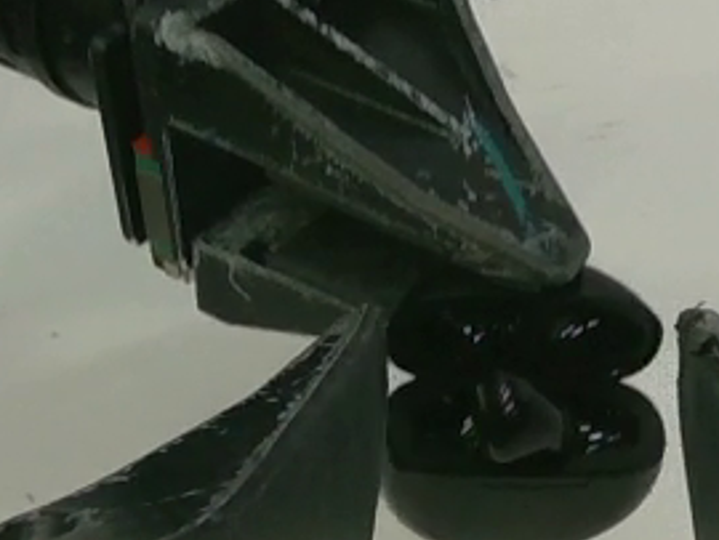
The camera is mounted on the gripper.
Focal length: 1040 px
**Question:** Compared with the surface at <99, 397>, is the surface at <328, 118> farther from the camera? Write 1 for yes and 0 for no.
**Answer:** 0

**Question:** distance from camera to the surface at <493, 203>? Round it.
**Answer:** Depth: 18 cm.

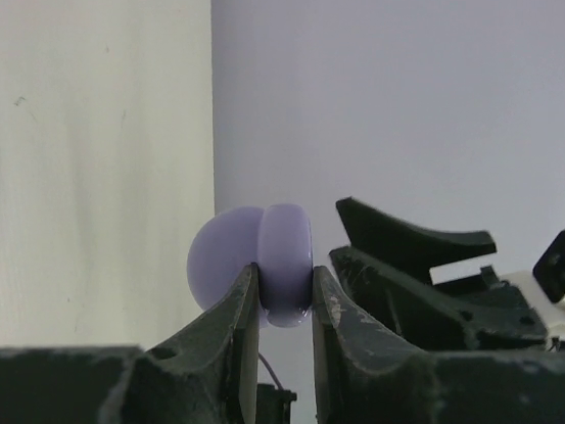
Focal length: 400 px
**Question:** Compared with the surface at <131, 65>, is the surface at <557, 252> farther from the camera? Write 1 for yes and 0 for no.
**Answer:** 0

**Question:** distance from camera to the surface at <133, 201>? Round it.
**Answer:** Depth: 39 cm.

